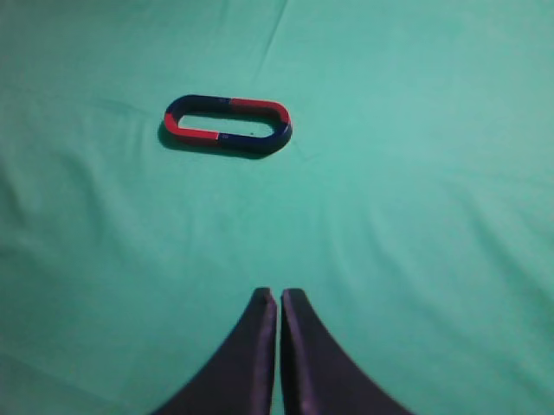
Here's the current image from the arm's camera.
The point at x=370, y=349 vs the navy magnet at pixel x=260, y=141: is the first one nearer the camera?
yes
Tell me the distance between the camera and the point at x=481, y=264. Answer in a sentence.
It's about 0.412 meters away.
From this vantage point, how far off is the point at x=429, y=247? Answer in a sentence.
That's 0.425 meters.
